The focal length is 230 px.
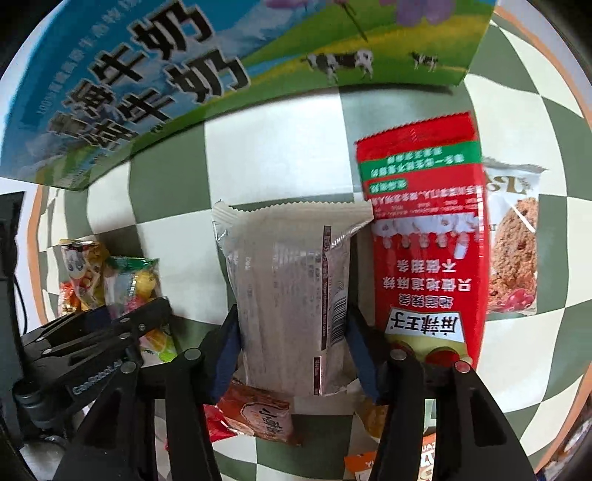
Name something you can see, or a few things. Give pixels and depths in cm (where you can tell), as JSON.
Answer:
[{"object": "silver-white wrapped packet", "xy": [292, 289], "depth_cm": 9.1}, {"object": "oat cookie packet", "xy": [514, 252]}, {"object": "long red packet", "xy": [426, 241]}, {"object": "brown-red packet", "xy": [259, 414]}]

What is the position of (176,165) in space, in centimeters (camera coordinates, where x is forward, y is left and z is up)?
(11.8, 7.1, 5.1)

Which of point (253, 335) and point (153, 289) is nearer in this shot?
point (253, 335)

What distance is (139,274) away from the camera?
0.436 ft

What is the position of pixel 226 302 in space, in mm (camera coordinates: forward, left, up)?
(119, 38, -29)

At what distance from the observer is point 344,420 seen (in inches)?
4.62

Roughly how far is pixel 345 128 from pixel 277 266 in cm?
6.9

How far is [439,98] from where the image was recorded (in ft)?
0.26

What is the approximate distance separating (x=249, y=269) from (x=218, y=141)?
2.87 inches

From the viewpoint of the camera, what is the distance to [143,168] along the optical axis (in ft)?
0.41

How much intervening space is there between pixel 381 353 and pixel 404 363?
0.01m

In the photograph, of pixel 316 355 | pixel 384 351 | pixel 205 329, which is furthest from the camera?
pixel 205 329

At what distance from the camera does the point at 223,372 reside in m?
0.07

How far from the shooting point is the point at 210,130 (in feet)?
0.36

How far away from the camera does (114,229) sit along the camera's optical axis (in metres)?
0.14

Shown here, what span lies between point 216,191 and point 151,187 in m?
0.06

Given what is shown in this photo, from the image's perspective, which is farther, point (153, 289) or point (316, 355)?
point (153, 289)

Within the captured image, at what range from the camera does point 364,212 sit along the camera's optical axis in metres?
0.09
